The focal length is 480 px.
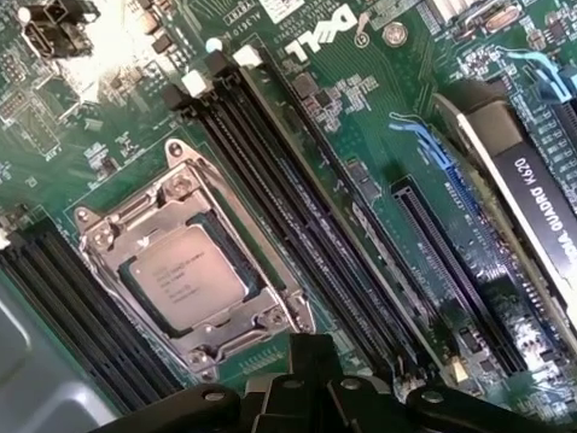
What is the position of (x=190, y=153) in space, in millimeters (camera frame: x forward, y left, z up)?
(189, 40, 25)

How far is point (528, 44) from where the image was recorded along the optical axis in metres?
0.158

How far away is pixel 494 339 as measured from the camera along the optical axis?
18.7cm

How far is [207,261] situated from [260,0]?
0.338 feet

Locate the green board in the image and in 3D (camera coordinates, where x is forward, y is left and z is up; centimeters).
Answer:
(252, 16), at (16.8, 1.3, 7.2)

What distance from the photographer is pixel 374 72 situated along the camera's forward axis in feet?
0.553

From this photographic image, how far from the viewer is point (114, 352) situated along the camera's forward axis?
0.749 feet

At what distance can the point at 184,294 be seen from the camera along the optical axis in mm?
204

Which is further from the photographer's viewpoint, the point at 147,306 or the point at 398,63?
the point at 147,306

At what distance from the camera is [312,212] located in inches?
7.29

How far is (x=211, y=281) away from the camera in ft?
0.656

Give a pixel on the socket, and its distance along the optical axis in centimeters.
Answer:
(193, 275), 20.0 centimeters

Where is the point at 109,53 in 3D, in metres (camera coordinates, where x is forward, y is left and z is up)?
(0.181, 0.070, 0.064)

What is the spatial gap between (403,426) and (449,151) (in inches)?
3.10

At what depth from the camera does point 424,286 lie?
194 mm

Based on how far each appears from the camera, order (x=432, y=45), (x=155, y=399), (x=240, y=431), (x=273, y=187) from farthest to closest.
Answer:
(x=155, y=399)
(x=273, y=187)
(x=432, y=45)
(x=240, y=431)

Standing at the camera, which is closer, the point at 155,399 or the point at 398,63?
the point at 398,63

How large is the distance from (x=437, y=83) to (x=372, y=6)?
0.115 ft

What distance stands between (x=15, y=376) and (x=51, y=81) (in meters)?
0.135
